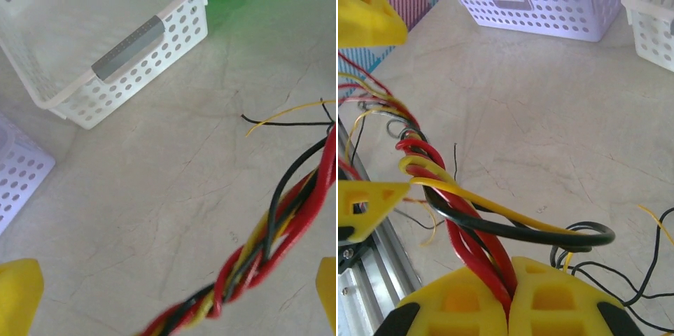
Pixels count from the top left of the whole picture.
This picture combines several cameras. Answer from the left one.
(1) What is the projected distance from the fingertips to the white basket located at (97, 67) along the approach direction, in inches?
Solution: 8.1 inches.
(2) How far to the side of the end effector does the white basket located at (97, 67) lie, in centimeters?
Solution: Left: 7.5 centimeters.
